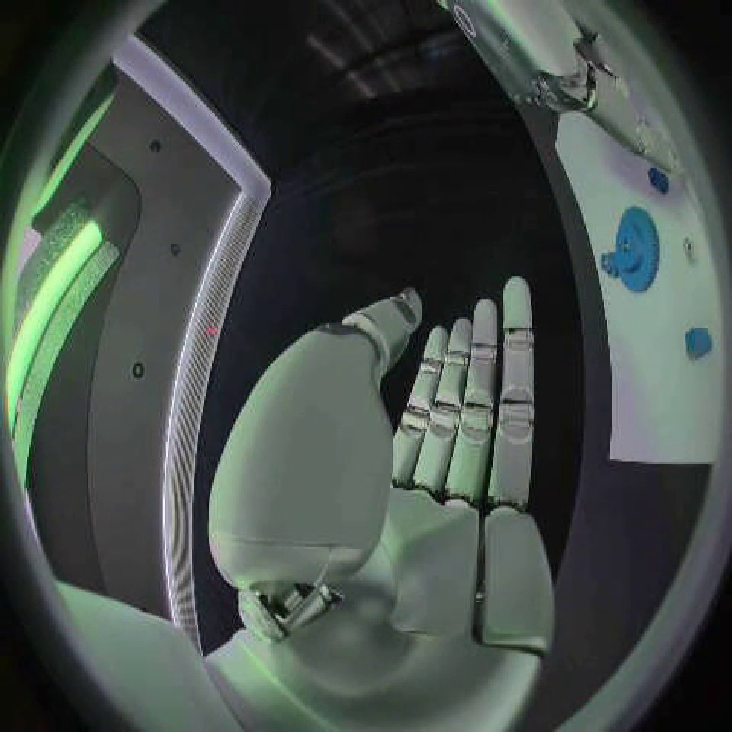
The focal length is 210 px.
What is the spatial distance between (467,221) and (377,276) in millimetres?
365

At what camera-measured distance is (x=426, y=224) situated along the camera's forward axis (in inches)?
26.78

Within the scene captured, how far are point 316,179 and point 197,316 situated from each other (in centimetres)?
97.2

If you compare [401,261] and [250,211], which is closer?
[401,261]

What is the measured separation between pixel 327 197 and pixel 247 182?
0.781 meters

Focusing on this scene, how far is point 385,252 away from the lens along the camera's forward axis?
2.356 feet

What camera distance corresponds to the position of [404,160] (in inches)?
32.06

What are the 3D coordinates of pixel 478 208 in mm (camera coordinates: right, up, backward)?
(395, 461, -616)

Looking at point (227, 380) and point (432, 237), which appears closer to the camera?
point (432, 237)

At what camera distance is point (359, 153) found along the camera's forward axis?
38.38 inches

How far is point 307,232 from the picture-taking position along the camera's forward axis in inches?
36.79

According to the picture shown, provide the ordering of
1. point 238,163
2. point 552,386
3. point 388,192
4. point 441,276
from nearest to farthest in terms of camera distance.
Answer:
point 552,386 → point 441,276 → point 388,192 → point 238,163

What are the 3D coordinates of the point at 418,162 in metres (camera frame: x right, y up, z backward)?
(0.227, 0.761, -0.779)

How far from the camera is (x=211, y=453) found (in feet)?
2.755

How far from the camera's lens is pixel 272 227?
1.105 m

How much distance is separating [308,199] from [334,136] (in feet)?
1.869

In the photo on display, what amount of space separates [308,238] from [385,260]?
45.1 centimetres

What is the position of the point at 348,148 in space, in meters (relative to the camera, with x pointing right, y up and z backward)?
(-0.136, 1.101, -1.037)

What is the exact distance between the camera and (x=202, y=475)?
0.840 m

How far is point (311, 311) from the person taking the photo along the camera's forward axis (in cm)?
78.2

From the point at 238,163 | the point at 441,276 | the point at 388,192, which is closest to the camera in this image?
the point at 441,276

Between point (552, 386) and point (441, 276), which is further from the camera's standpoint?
point (441, 276)

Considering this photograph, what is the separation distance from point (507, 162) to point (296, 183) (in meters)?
1.252
